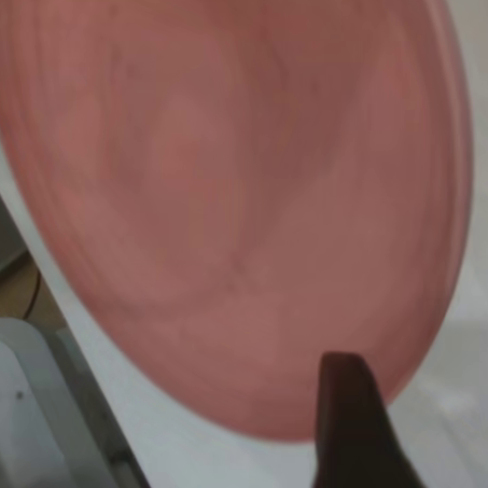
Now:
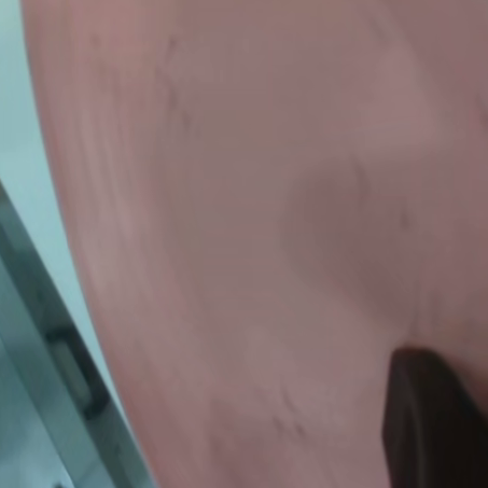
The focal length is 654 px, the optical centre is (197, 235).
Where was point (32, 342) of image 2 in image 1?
[95, 462]
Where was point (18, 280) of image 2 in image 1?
[81, 401]
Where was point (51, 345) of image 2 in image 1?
[113, 466]
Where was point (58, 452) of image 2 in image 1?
out of view
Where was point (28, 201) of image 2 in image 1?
[81, 322]
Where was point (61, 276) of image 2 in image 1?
[112, 388]
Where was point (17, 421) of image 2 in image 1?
out of view
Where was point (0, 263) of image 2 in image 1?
[64, 385]
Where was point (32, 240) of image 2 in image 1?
[86, 356]
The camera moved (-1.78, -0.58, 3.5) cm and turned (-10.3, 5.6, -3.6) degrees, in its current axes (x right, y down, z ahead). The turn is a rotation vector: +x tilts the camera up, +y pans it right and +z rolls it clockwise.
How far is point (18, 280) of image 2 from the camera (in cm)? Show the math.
Match in image 1: (81, 401)
Lens distortion: small
Corrected for the turn = (81, 401) rotated by (10.3, -5.6, 3.6) degrees = (11, 273)
Shift in x = 11 − 18 = -7 px, too small to triangulate
Estimated depth ≈ 70.5 cm
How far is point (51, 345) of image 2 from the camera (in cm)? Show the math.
Match in image 1: (113, 466)
Lens distortion: small
Corrected for the turn = (113, 466) rotated by (10.3, -5.6, 3.6) degrees = (42, 336)
Shift in x = 42 − 51 = -9 px, too small to triangulate
Estimated depth ≈ 68.8 cm
